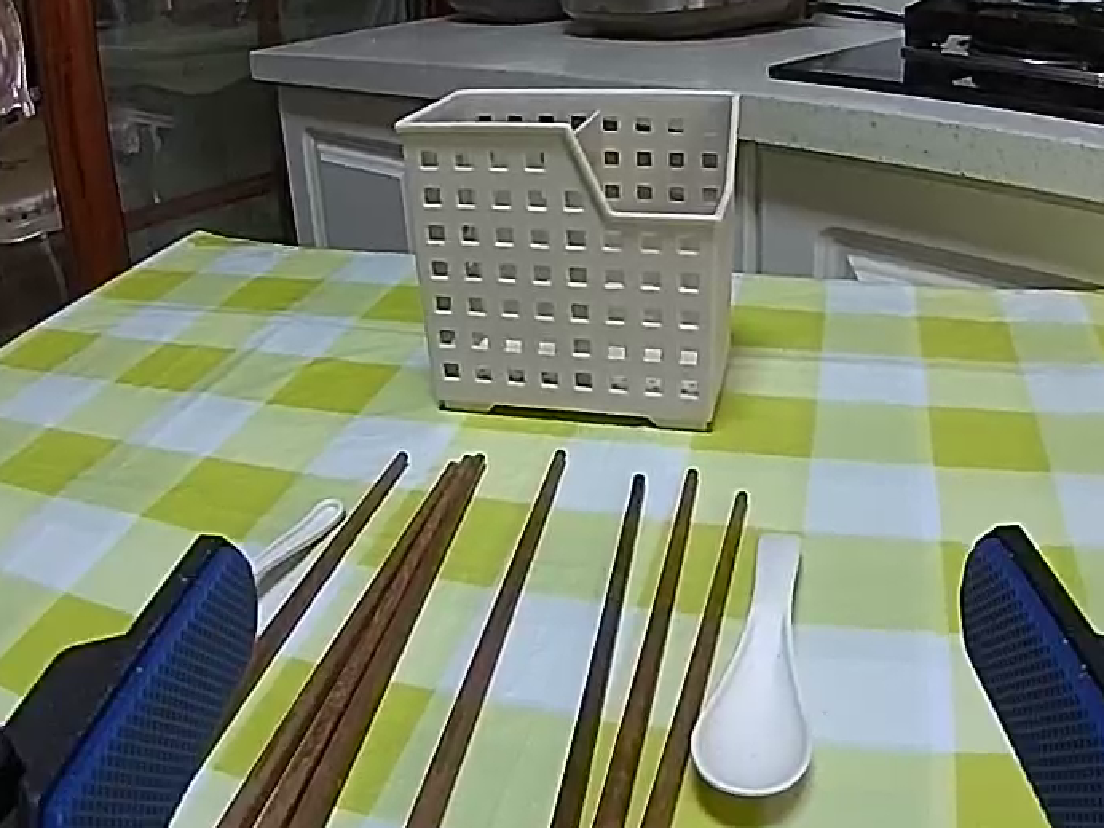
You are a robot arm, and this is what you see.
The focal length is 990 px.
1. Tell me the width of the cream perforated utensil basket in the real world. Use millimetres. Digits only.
149
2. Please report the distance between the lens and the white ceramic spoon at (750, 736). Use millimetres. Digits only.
258
